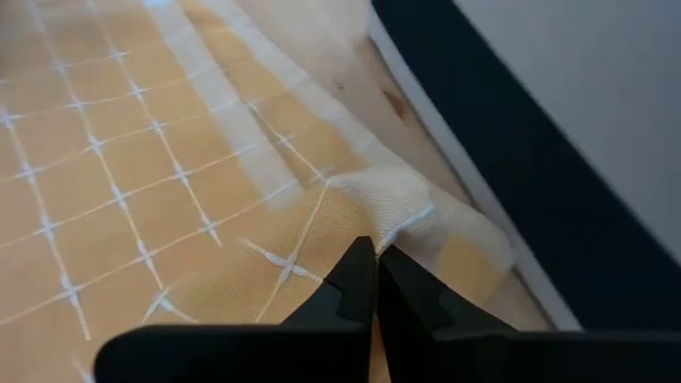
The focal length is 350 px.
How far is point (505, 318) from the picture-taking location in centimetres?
18.6

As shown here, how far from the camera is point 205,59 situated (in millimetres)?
237

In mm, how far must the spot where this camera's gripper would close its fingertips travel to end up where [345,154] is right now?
118

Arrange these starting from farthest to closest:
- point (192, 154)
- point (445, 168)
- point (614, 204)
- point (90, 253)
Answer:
point (445, 168) > point (192, 154) > point (90, 253) > point (614, 204)

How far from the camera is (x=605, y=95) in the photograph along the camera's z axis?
11.9 centimetres

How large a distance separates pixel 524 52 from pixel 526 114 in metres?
0.027

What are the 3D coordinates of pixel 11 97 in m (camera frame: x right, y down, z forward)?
(-0.185, -0.054, 0.190)

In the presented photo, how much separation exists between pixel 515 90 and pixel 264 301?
15.1 centimetres

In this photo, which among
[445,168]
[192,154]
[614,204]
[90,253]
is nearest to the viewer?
[614,204]

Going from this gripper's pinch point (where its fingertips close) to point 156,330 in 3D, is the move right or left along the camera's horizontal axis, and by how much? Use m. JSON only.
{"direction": "left", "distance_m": 0.029}

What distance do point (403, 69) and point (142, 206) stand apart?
0.191 metres

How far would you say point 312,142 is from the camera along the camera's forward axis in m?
0.218

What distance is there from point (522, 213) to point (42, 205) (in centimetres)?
24.0

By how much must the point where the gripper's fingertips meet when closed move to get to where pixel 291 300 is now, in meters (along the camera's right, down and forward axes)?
(-0.034, 0.032, 0.050)

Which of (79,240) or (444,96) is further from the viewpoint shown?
(444,96)

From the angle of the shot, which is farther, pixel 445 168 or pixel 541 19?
pixel 445 168

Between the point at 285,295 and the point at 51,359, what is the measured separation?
0.311 ft

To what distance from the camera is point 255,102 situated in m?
0.226

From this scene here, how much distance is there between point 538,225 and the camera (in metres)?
0.170

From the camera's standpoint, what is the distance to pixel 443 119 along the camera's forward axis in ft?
0.720

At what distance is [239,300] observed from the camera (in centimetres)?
15.8

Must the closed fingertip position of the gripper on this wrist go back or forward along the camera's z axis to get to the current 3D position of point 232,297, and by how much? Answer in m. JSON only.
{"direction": "forward", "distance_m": 0.050}

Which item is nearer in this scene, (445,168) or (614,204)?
(614,204)

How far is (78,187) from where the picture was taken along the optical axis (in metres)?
0.171

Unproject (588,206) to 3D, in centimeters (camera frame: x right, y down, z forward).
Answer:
(10.3, 0.6, 14.1)

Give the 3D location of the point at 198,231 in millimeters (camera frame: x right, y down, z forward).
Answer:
(-73, 19, 174)
